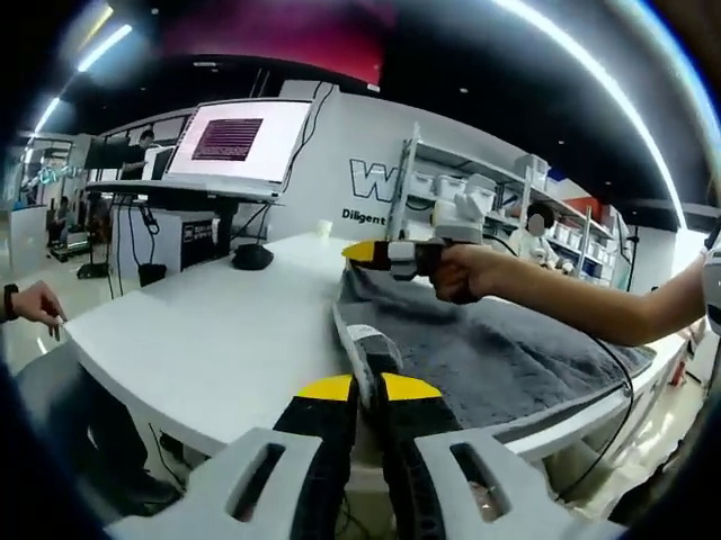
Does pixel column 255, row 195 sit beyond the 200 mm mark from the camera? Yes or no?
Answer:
yes
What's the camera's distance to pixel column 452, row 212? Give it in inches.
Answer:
It's about 12 in away.
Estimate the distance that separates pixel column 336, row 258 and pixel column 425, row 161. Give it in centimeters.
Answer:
Roughly 261 cm.
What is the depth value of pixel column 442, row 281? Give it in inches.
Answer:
Maybe 11 in.
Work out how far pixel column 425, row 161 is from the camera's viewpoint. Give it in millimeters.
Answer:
Close to 2712 mm.
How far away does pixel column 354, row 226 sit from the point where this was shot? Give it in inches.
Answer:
Somewhere near 114 in.
